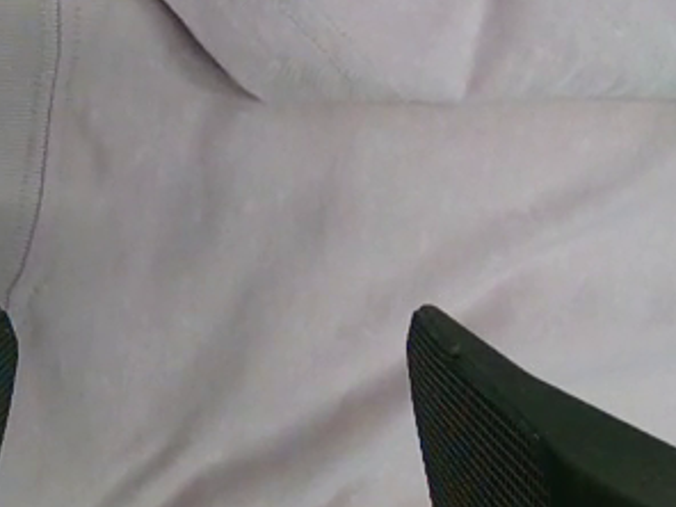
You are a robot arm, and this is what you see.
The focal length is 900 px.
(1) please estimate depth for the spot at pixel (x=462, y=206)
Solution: 25.7 centimeters
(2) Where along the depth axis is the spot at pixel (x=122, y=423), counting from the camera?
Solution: 23.0 centimeters
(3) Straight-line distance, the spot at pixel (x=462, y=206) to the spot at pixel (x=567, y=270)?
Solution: 4.3 centimeters
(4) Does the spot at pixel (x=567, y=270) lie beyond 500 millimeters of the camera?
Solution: no
